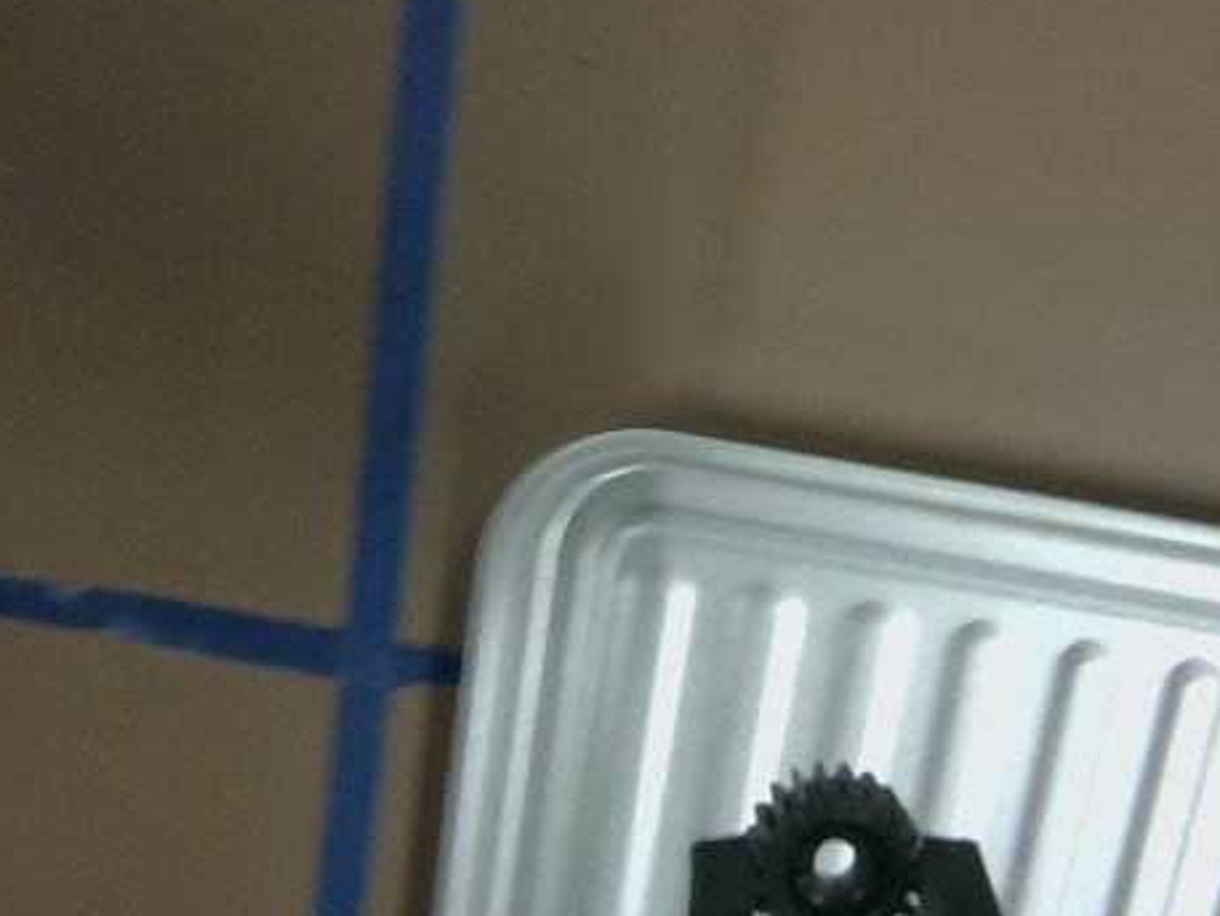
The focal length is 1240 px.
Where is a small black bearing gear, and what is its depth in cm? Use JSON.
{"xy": [835, 845], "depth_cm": 15.7}
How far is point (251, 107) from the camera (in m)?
0.21
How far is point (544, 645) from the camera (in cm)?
22.4
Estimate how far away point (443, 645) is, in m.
0.23
